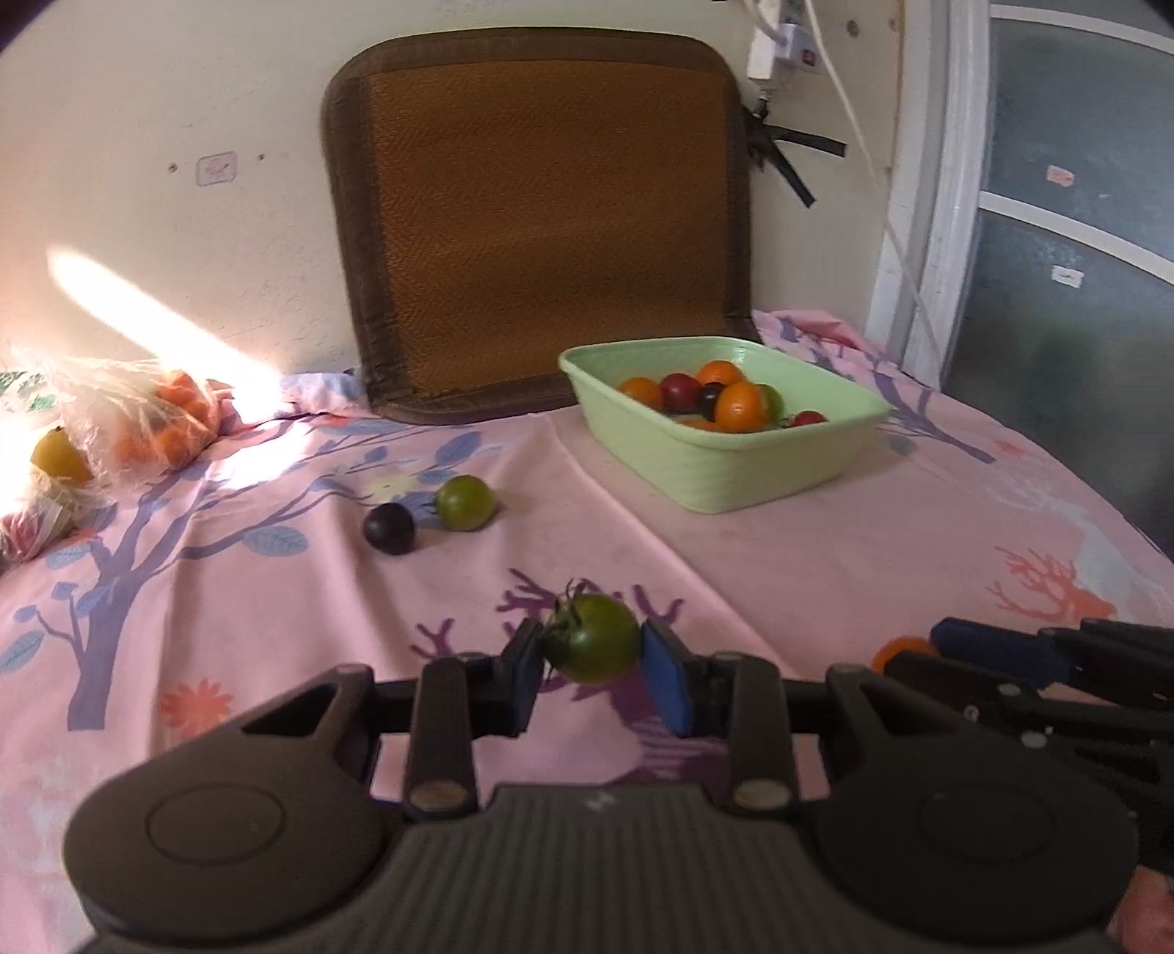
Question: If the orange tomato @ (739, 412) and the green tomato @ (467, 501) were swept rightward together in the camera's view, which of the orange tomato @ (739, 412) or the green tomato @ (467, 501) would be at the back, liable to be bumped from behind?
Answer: the green tomato

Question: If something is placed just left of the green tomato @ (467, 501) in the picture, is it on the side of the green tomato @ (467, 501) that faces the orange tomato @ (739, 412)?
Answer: no

